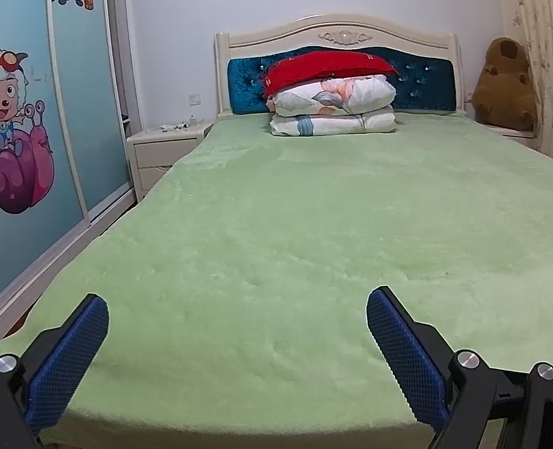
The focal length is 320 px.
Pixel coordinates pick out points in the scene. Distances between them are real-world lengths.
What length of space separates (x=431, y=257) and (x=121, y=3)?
249.2 centimetres

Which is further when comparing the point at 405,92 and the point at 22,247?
the point at 405,92

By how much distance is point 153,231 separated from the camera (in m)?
0.676

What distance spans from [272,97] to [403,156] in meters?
0.746

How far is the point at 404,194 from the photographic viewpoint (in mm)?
814

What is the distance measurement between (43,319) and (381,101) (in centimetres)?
161.8

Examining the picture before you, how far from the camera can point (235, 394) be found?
0.319m

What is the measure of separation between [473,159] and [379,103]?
23.48 inches

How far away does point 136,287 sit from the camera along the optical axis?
0.487 metres

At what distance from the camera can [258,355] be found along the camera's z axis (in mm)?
367

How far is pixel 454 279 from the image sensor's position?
47.0cm

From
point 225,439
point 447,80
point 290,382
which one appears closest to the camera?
point 225,439

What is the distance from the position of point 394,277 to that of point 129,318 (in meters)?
0.411

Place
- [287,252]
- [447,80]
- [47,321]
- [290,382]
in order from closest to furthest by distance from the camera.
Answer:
[290,382], [47,321], [287,252], [447,80]

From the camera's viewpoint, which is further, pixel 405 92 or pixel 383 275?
pixel 405 92

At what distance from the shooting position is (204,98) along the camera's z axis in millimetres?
2145

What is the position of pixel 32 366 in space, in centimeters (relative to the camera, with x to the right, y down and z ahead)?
(-6.7, 4.2, 6.5)

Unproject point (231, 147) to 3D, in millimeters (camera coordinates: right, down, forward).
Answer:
(-198, -343, 1406)

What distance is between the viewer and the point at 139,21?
1874 millimetres

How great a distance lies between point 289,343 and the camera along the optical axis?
38.3 centimetres

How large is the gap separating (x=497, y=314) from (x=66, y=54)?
1.999 metres

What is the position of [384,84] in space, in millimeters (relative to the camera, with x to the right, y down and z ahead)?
(563, -691, 1463)

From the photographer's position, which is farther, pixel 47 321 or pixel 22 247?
pixel 22 247
